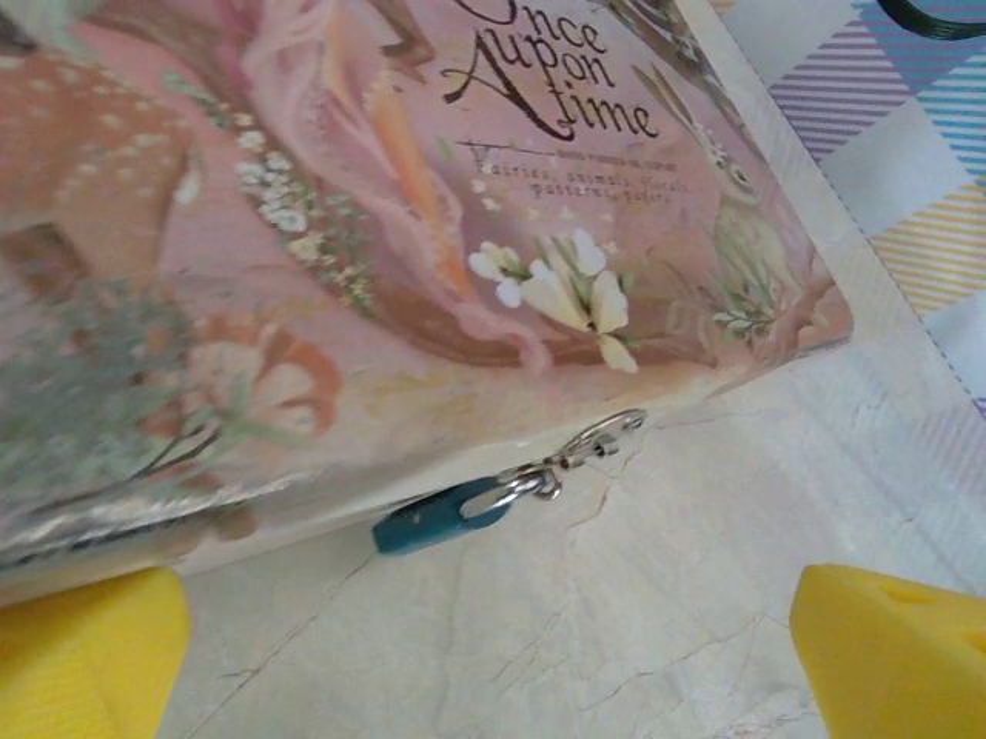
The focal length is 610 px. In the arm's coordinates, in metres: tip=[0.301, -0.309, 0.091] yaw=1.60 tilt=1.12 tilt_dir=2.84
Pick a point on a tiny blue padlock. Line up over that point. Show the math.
Tiny blue padlock: at (446, 518)
Going straight down, the gripper lands at: (319, 652)
Error right in the image ≈ 0.011 m
Error up in the image ≈ 0.024 m
Image right, in the arm's axes = (cos(yaw), sin(yaw)) = (cos(1.60), sin(1.60)) = (-0.029, 1.000)
Image up, in the arm's axes = (-sin(yaw), cos(yaw)) = (-1.000, -0.029)
Move = error right × image right + error up × image up = 0.011 × (-0.029, 1.000) + 0.024 × (-1.000, -0.029) = (-0.024, 0.010) m
Target = tip + move = (0.301, -0.309) + (-0.024, 0.010) = (0.277, -0.299) m
Length of the move = √((-0.024)² + 0.010²) = 0.026 m
Lined up before moving (within 0.02 m)? 0.026 ≥ 0.02, so no
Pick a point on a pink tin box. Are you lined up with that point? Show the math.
Pink tin box: at (308, 231)
Going straight down, the gripper lands at: (319, 652)
Error right in the image ≈ -0.041 m
Error up in the image ≈ 0.042 m
Image right, in the arm's axes = (cos(yaw), sin(yaw)) = (cos(1.60), sin(1.60)) = (-0.029, 1.000)
Image up, in the arm's axes = (-sin(yaw), cos(yaw)) = (-1.000, -0.029)
Move = error right × image right + error up × image up = -0.041 × (-0.029, 1.000) + 0.042 × (-1.000, -0.029) = (-0.041, -0.042) m
Target = tip + move = (0.301, -0.309) + (-0.041, -0.042) = (0.260, -0.351) m
Length of the move = √((-0.041)² + (-0.042)²) = 0.059 m
Lined up (within 0.02 m)? 0.059 ≥ 0.02, so no
